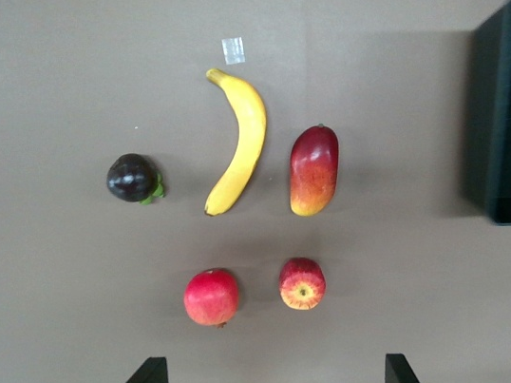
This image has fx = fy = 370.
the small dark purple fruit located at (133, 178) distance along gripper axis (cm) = 30.3
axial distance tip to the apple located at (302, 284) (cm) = 33.8
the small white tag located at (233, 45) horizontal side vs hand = left
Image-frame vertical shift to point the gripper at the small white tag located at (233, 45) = up
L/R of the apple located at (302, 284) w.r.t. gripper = right
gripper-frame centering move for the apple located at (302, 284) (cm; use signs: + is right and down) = [1.0, 5.0]
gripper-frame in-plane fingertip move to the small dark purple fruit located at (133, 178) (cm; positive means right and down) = [-20.1, -9.4]
